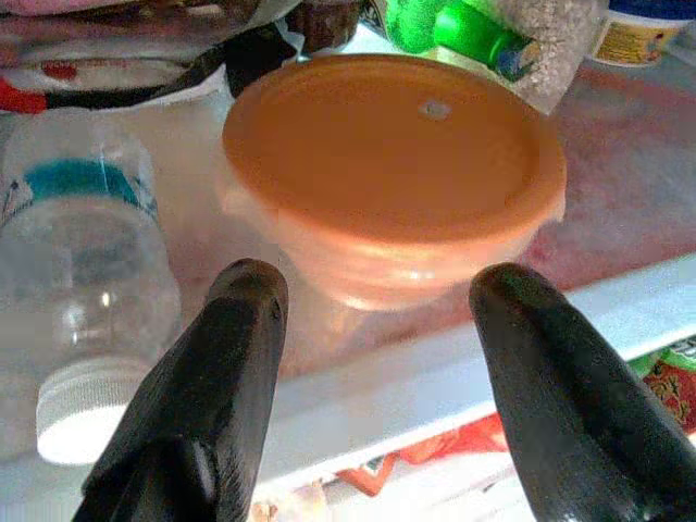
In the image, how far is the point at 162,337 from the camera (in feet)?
0.471

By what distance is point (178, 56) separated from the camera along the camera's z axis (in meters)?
0.266

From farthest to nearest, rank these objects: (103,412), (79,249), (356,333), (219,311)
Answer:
1. (356,333)
2. (79,249)
3. (103,412)
4. (219,311)

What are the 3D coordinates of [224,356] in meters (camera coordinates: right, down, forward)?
(-0.019, 0.014, 0.064)

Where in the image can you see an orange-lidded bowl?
[395,174]

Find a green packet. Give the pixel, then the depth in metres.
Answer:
(451, 27), 0.304 metres

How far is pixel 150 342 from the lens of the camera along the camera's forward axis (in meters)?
0.139

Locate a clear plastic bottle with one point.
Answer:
(82,282)

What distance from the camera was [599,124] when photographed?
31.0cm

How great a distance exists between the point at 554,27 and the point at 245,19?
195mm

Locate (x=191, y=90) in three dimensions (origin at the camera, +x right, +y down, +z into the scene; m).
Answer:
(-0.101, -0.105, 0.271)

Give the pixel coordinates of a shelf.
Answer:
[458, 374]

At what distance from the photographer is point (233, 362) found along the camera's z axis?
0.207ft

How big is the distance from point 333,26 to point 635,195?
0.218m

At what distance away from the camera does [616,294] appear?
0.215 m

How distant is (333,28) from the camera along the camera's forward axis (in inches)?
11.59

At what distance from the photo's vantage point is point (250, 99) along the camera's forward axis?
18.0 centimetres

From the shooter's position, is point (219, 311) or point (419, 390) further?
point (419, 390)

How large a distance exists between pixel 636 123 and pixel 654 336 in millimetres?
186

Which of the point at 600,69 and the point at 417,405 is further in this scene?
the point at 600,69
